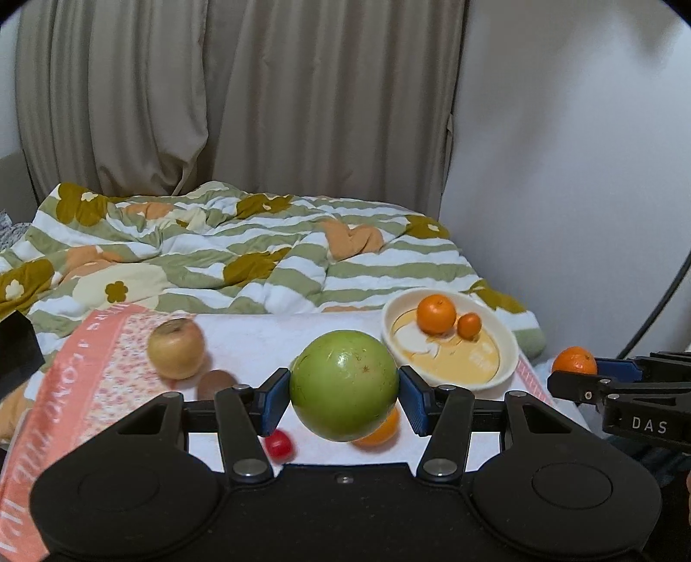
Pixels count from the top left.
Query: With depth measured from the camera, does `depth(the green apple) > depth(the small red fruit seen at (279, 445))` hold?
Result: no
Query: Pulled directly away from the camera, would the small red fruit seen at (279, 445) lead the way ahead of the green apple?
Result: yes
